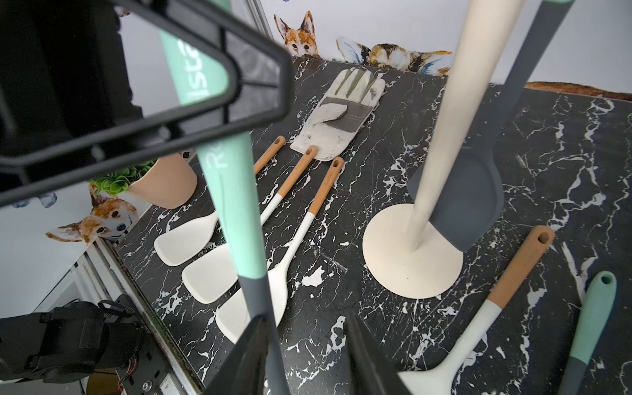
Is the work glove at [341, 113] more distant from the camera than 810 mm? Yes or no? No.
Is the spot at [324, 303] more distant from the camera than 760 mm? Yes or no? No.
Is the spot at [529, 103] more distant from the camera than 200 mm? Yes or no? Yes.
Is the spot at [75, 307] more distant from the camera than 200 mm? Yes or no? Yes.
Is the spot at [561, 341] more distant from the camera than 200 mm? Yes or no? Yes.
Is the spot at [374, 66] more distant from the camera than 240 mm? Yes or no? Yes.
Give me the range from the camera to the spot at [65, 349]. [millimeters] About 283 mm.
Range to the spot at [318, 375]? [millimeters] About 301 mm.
